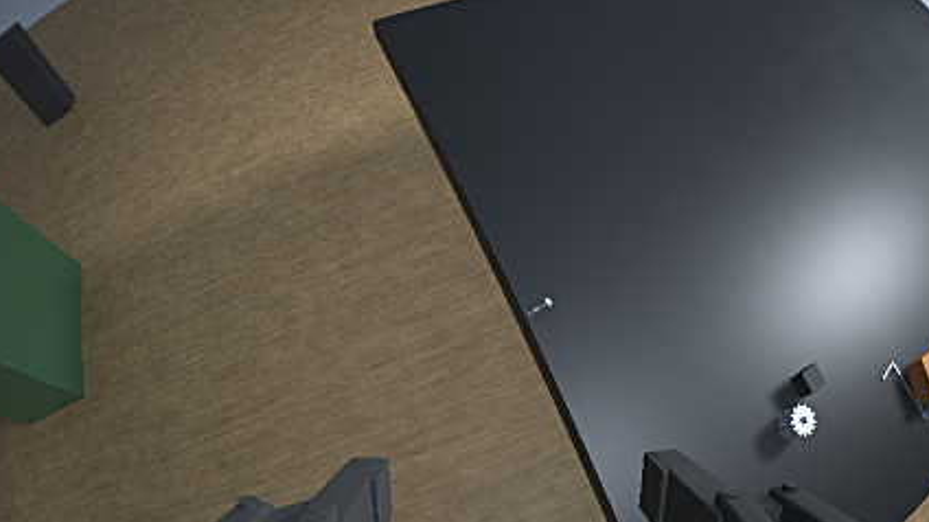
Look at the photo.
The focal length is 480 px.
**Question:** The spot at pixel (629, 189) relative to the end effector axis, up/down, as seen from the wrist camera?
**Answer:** Target offset 14.8 cm up.

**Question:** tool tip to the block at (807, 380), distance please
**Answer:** Something like 33.4 cm.

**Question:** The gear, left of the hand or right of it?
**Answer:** From what I can see, right.

